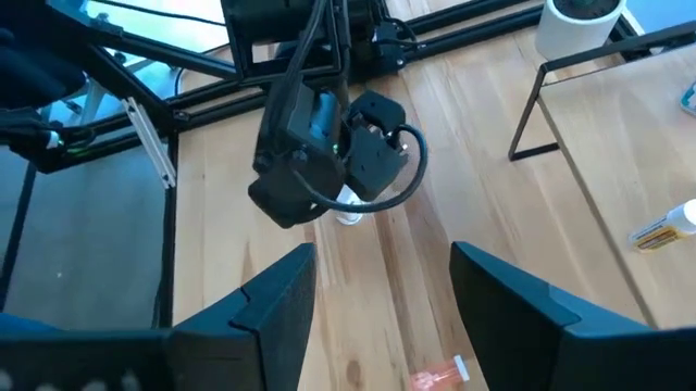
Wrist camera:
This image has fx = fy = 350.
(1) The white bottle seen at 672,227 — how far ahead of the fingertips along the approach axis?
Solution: 11.3 centimetres ahead.
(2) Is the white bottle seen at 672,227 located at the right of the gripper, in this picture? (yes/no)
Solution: yes
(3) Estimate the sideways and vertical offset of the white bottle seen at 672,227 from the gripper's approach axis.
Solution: The gripper should go 20.0 centimetres to the right and 4.5 centimetres down.
